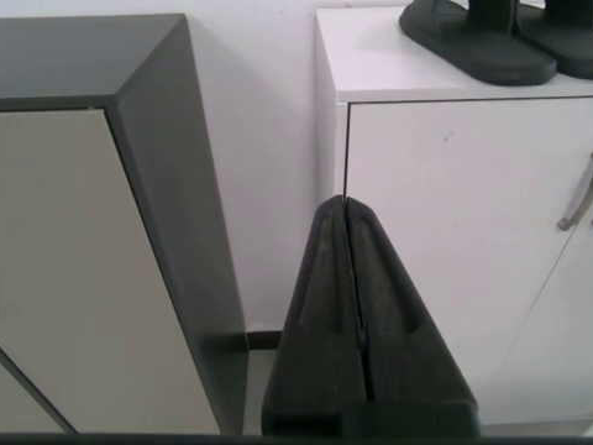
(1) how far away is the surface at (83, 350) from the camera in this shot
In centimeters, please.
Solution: That's 46.8 cm.
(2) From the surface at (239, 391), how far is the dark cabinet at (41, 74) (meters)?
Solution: About 0.570 m, straight-line.
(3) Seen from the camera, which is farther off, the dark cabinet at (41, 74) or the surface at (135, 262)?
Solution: The surface at (135, 262) is the farther one.
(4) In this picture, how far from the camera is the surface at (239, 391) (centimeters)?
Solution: Its depth is about 71.0 cm.
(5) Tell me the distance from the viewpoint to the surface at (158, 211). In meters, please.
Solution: It's 0.380 m away.
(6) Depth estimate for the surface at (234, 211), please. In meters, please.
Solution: Depth: 0.657 m.
